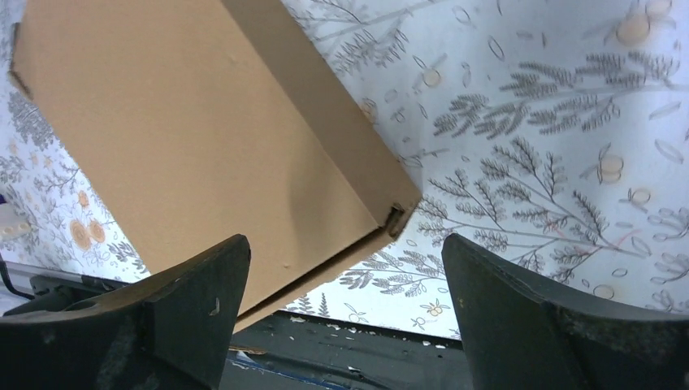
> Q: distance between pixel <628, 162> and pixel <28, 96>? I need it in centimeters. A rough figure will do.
39 cm
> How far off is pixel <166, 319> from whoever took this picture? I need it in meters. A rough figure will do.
0.08 m
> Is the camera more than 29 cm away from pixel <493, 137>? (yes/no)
no
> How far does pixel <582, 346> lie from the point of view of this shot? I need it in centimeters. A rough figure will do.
6 cm
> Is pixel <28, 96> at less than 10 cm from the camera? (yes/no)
no
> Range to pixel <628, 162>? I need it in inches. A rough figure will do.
7 in
